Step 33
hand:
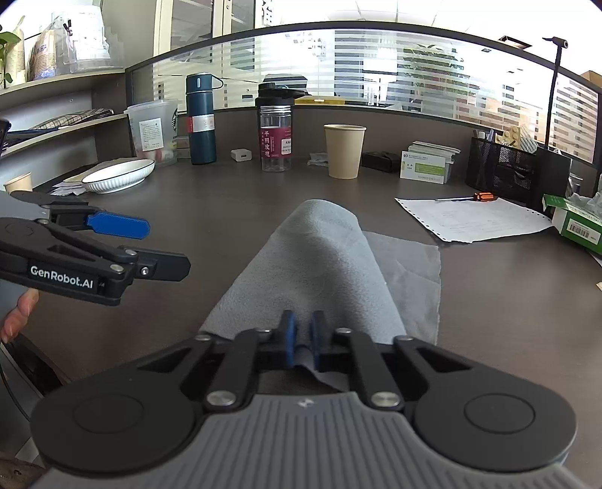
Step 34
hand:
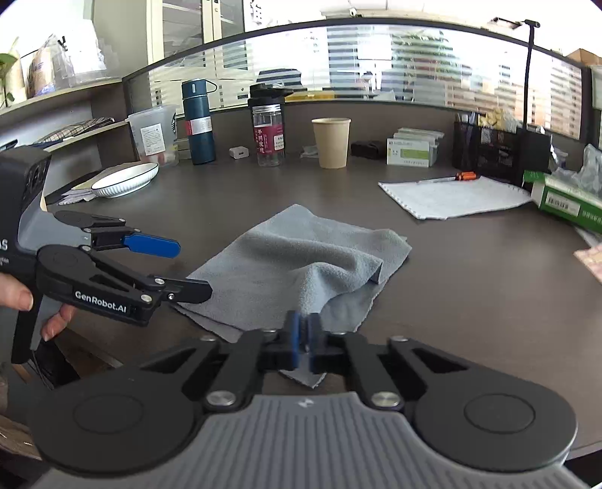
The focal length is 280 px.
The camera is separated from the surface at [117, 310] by 13.2 cm.
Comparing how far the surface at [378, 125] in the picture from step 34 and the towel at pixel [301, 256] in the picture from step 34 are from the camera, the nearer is the towel at pixel [301, 256] in the picture from step 34.
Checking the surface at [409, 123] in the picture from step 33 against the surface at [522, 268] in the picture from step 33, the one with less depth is the surface at [522, 268] in the picture from step 33.
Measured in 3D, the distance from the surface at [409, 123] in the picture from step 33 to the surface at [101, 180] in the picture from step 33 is 64.9 cm.
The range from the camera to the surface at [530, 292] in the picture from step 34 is 18.5 cm.
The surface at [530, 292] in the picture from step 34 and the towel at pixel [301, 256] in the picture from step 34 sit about 21.0 cm from each other.
